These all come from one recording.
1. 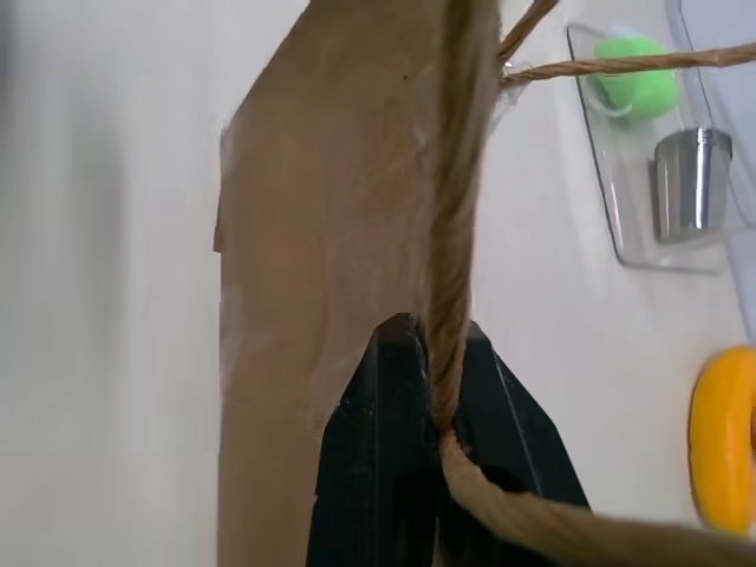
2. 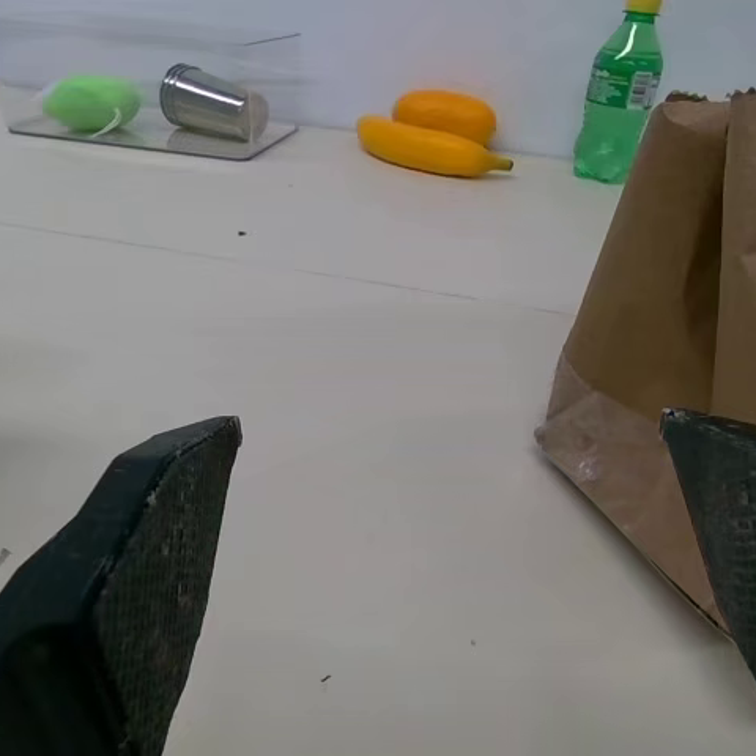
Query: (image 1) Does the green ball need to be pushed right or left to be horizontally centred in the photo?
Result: Left
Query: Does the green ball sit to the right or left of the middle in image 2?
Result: Left
